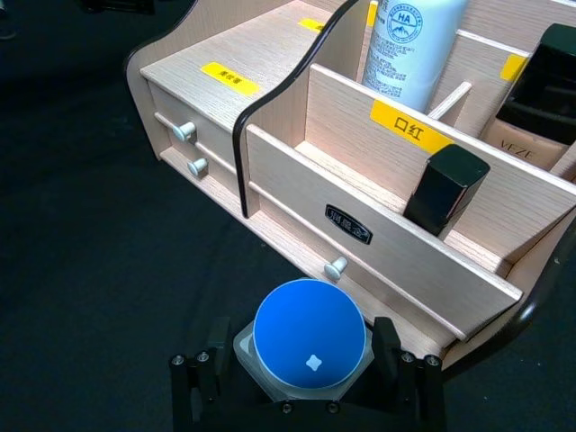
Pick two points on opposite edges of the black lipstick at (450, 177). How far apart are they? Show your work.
True size ≈ 3.9 cm
Endpoints: (420, 226), (467, 150)
Apparent size = √((467 - 420)² + (226 - 150)²) = 89 px
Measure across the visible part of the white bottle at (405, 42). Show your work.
True size ≈ 4.2 cm
Endpoints: (372, 31), (446, 57)
Apparent size = √((446 - 372)² + (57 - 31)²) = 78 px
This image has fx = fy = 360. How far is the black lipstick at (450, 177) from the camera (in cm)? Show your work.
Depth = focal length · true size / apparent size = 360 · 3.9 / 89 = 15.8 cm
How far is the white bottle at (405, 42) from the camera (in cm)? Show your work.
Depth = focal length · true size / apparent size = 360 · 4.2 / 78 = 19.4 cm
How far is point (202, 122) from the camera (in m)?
0.240
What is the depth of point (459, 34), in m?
0.205
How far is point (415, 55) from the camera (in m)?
0.184
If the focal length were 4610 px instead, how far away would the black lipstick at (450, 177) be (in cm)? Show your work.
Depth = focal length · true size / apparent size = 4610 · 3.9 / 89 = 202.0 cm
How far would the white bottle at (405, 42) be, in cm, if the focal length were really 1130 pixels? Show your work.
Depth = focal length · true size / apparent size = 1130 · 4.2 / 78 = 60.8 cm
